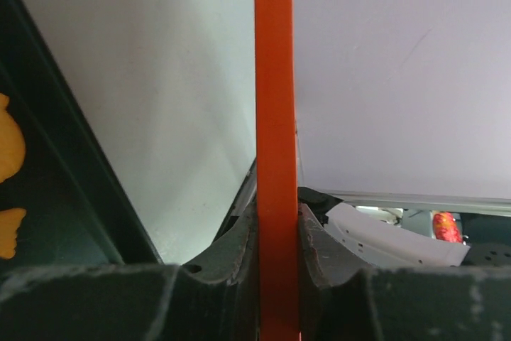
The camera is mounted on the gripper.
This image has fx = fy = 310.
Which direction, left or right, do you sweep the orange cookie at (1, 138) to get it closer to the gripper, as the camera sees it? Right.
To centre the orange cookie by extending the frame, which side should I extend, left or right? Left.
